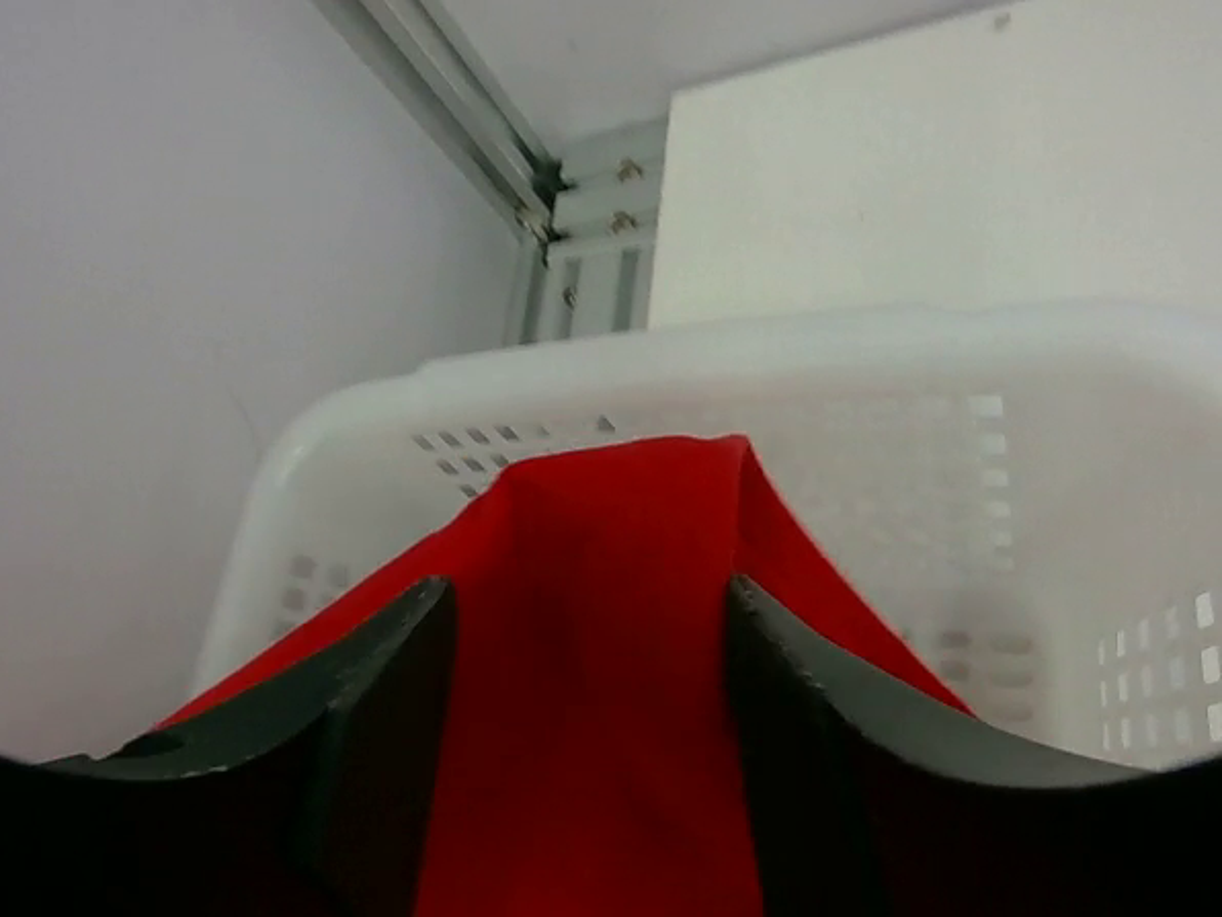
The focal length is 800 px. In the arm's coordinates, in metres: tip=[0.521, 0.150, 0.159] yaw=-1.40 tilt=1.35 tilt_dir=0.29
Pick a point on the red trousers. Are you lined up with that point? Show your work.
Red trousers: at (595, 860)
Going straight down, the gripper lands at: (598, 607)
Gap right in the image ≈ -0.009 m
Gap up in the image ≈ -0.045 m
Image right, in the arm's axes = (cos(yaw), sin(yaw)) = (cos(-1.40), sin(-1.40)) = (0.170, -0.985)
Image up, in the arm's axes = (-sin(yaw), cos(yaw)) = (0.985, 0.170)
Move = gap right * image right + gap up * image up = -0.009 * (0.170, -0.985) + (-0.045) * (0.985, 0.170) = (-0.046, 0.001) m
Target = tip + move = (0.521, 0.150) + (-0.046, 0.001) = (0.475, 0.151) m
Distance to move = sqrt((-0.046)^2 + 0.001^2) = 0.046 m
Lined up (within 0.02 m)? 0.046 >= 0.02, so no
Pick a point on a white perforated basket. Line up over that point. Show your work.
White perforated basket: at (1058, 511)
Going straight down, the gripper lands at: (598, 607)
Gap right in the image ≈ 0.086 m
Gap up in the image ≈ 0.030 m
Image right, in the arm's axes = (cos(yaw), sin(yaw)) = (cos(-1.40), sin(-1.40)) = (0.170, -0.985)
Image up, in the arm's axes = (-sin(yaw), cos(yaw)) = (0.985, 0.170)
Move = gap right * image right + gap up * image up = 0.086 * (0.170, -0.985) + 0.030 * (0.985, 0.170) = (0.044, -0.080) m
Target = tip + move = (0.521, 0.150) + (0.044, -0.080) = (0.565, 0.070) m
Distance to move = sqrt(0.044^2 + (-0.080)^2) = 0.091 m
Lined up before the move (within 0.02 m)? 0.091 >= 0.02, so no
